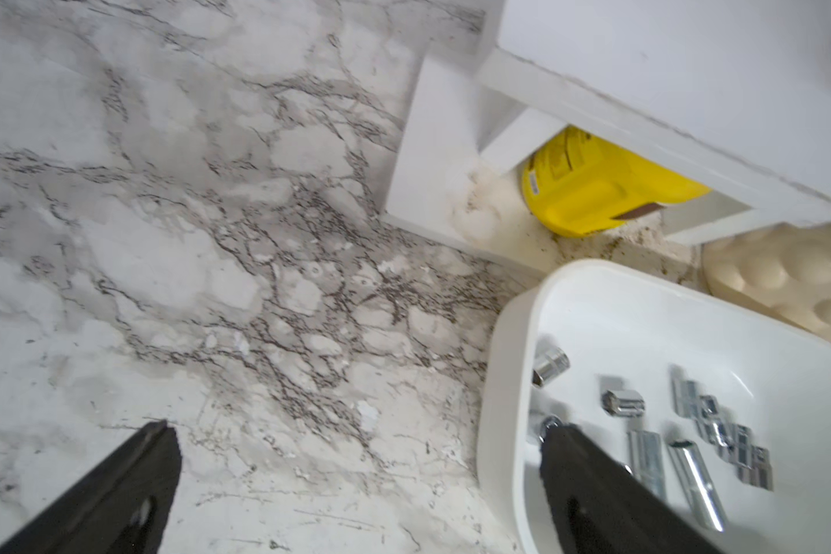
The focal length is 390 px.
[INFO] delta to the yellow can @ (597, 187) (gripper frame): 13.9 cm right, 0.3 cm up and 14.8 cm forward
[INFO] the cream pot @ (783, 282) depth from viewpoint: 25.4 cm
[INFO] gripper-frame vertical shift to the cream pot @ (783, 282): 6.0 cm down
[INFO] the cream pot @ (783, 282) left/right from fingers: 27.9 cm right
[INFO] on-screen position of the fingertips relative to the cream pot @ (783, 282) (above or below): below
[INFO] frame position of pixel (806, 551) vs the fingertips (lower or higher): lower
